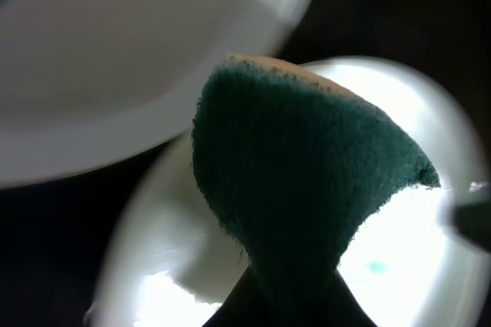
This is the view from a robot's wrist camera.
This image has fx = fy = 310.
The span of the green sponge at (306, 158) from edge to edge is 4.9 cm.
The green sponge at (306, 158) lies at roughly 6.8 cm from the camera.
